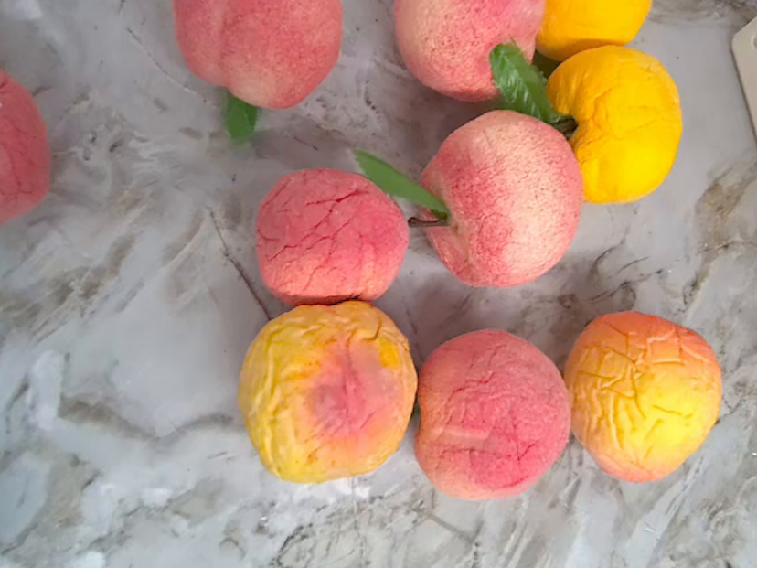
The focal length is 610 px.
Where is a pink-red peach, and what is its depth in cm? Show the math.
Position in the image: (329, 226)
Edges: (257, 239), (409, 232)
Apparent span = √((409 − 257)² + (239 − 232)²) = 152 px
Real span ≈ 6.1 cm
Distance from the camera = focal length × real span / apparent span = 610 × 6.1 / 152 = 24.5 cm
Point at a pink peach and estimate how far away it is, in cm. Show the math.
Position in the image: (494, 401)
Edges: (420, 415), (570, 415)
Apparent span = 570 − 420 = 150 px
Real span ≈ 6.0 cm
Distance from the camera = focal length × real span / apparent span = 610 × 6.0 / 150 = 24.4 cm
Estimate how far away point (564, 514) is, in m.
0.30
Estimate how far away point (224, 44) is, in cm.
24.9
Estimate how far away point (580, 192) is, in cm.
26.4
